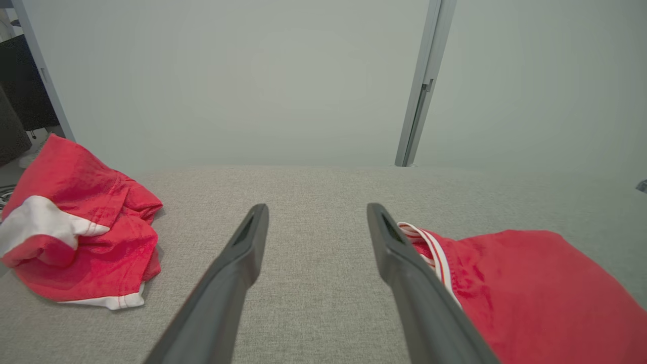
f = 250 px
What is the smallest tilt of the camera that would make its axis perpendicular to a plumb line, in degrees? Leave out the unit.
29
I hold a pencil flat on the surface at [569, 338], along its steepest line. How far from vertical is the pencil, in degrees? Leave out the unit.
83
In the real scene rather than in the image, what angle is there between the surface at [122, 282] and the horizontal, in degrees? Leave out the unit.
10
